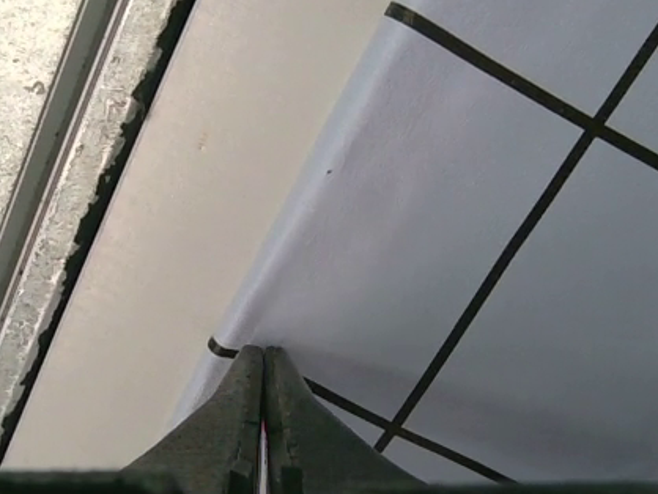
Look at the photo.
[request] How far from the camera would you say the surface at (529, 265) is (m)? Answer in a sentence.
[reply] From where the picture was taken, the surface at (529, 265) is about 0.143 metres away.
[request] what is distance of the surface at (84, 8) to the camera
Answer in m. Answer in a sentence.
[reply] The range from the camera to the surface at (84, 8) is 0.133 metres.
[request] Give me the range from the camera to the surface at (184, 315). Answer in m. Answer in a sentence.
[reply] The estimated depth of the surface at (184, 315) from the camera is 0.150 metres.
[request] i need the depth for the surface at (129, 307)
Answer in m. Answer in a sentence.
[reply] Measured from the camera, the surface at (129, 307) is 0.150 metres away.
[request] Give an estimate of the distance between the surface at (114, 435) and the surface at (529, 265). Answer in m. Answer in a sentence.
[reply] The straight-line distance between the surface at (114, 435) and the surface at (529, 265) is 0.114 metres.
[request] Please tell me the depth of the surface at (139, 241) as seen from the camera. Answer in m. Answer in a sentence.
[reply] Along the camera's viewing axis, the surface at (139, 241) is 0.146 metres out.
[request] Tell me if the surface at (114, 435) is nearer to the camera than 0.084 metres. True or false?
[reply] false
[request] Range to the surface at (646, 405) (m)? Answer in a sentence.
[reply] The surface at (646, 405) has a depth from the camera of 0.151 metres.
